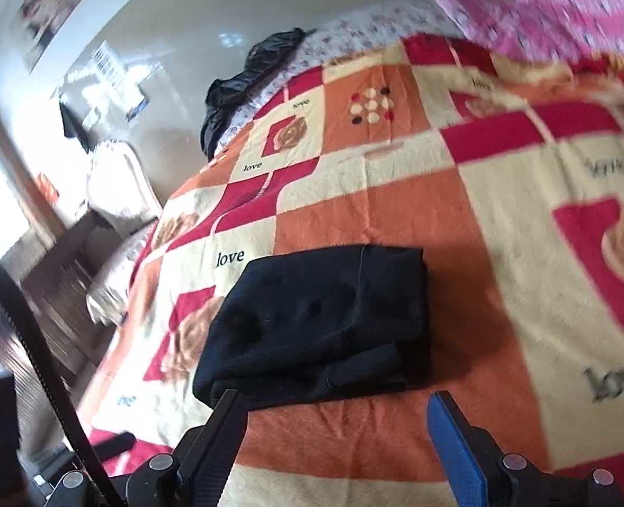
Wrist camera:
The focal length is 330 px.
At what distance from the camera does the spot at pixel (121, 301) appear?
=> 1355 mm, roughly.
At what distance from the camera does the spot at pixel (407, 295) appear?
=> 228 mm, roughly.
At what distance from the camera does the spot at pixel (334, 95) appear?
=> 849 mm, roughly.
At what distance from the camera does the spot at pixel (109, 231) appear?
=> 1738 mm, roughly.
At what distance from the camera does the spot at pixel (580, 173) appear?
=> 262 mm, roughly.
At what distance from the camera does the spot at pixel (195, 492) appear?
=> 61 mm, roughly.
